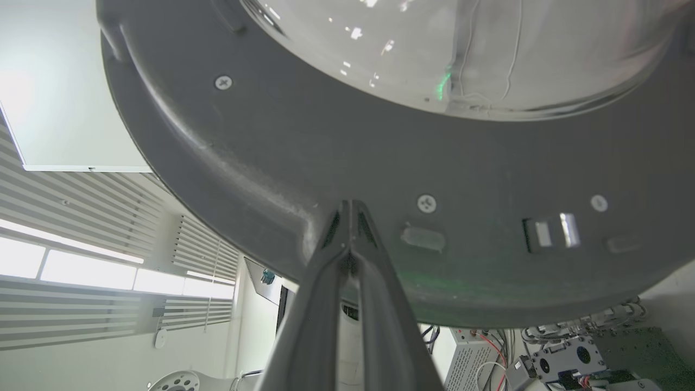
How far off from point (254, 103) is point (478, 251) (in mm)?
130

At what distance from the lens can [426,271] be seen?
0.116 meters

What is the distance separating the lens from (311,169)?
12.5cm

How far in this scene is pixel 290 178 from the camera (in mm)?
121

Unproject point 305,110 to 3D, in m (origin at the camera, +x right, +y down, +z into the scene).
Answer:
(-0.020, -0.043, 0.141)

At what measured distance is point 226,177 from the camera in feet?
0.403

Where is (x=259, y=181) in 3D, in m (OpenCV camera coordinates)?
(-0.038, -0.005, 0.120)

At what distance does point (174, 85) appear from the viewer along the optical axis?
0.137 metres

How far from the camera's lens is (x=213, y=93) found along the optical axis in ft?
0.448

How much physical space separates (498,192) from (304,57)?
0.128m

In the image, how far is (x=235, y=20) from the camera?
0.148 meters

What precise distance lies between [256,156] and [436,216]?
0.287ft

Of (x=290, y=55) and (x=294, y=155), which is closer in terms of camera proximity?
(x=294, y=155)

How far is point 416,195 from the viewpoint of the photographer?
126 millimetres

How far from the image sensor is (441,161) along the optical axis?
13.7 cm

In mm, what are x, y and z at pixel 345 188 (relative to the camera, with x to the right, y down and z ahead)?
(0, -2, 123)

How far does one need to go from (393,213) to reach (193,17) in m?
0.152

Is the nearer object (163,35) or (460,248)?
(460,248)

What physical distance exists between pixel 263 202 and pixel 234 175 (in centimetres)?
1.8

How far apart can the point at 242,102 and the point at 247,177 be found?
0.043 metres
